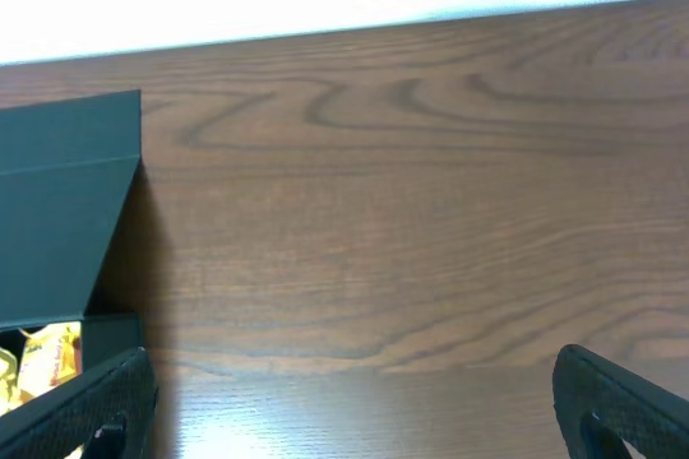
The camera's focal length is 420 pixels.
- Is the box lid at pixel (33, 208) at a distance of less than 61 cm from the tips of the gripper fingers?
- Yes
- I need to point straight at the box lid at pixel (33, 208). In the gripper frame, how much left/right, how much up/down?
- Left by 31.1 cm; down by 7.9 cm
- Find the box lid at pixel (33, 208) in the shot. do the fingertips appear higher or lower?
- Lower
